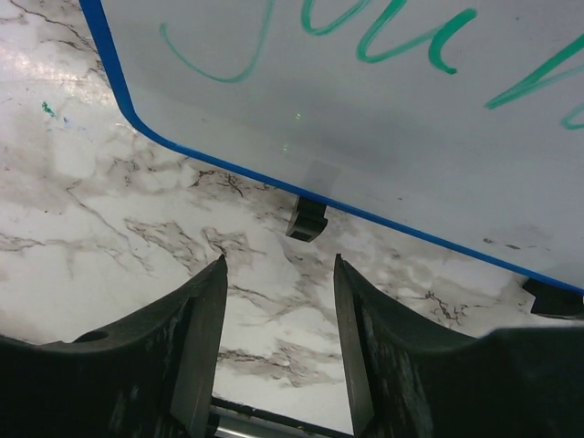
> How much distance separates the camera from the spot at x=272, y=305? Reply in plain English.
The depth of the spot at x=272, y=305 is 216 millimeters.
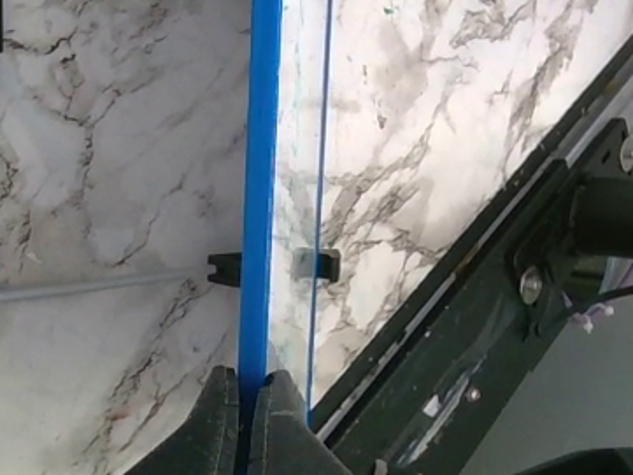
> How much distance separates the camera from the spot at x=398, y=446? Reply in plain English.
The depth of the spot at x=398, y=446 is 457 millimeters.
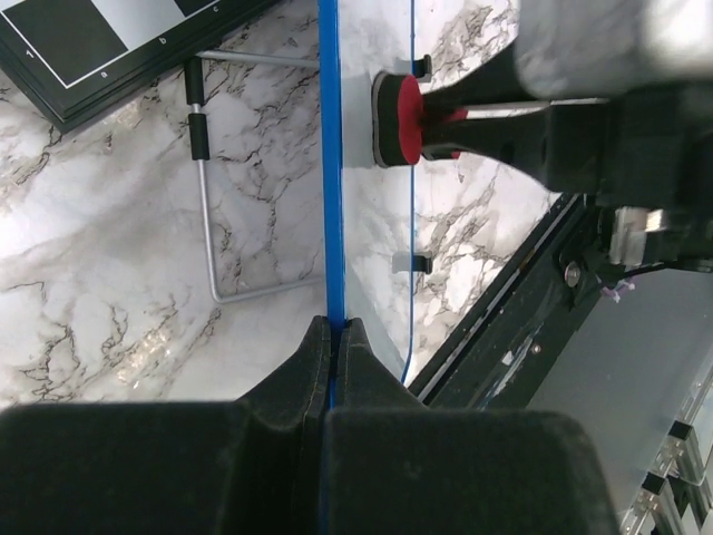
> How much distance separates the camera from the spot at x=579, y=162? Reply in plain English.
The depth of the spot at x=579, y=162 is 109 millimeters.
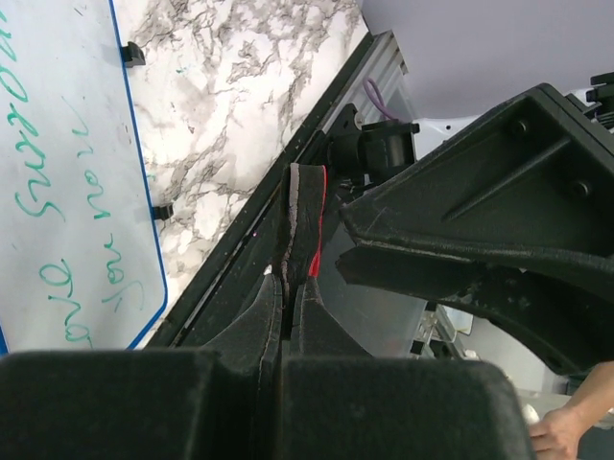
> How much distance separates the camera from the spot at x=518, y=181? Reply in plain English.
The depth of the spot at x=518, y=181 is 132 millimeters.
